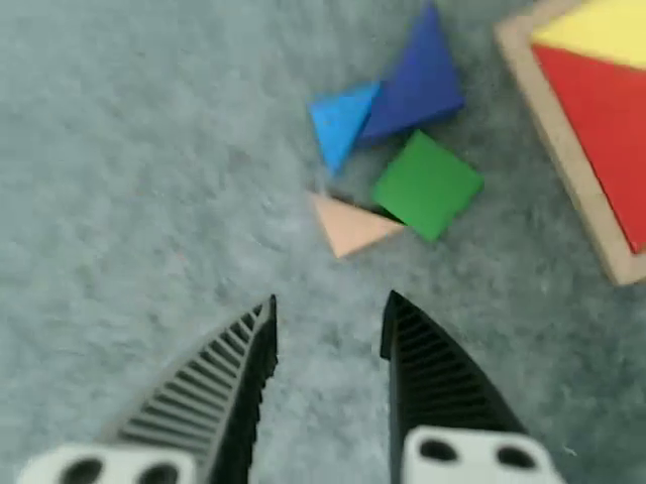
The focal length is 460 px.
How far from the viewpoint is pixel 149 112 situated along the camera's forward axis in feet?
0.685

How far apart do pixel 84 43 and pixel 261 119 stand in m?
0.091

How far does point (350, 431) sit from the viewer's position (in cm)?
21.6

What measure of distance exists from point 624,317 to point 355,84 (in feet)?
0.497

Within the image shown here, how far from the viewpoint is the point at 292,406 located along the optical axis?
0.712ft

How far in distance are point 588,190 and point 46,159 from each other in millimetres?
239

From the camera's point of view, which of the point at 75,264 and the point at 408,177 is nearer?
the point at 408,177

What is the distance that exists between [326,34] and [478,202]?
0.098 meters

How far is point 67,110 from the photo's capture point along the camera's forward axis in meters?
0.212

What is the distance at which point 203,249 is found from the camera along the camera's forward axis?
0.212m

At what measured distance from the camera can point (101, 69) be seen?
209mm

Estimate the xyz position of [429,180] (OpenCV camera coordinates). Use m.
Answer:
(0.048, -0.023, 0.190)

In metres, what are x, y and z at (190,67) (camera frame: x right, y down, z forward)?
(-0.055, -0.076, 0.207)

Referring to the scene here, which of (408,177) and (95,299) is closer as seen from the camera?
(408,177)

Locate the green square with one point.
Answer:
(427, 185)

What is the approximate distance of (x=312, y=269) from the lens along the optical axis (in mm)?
208

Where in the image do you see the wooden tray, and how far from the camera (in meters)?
(560,140), 0.186 meters

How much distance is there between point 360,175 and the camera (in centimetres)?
20.2
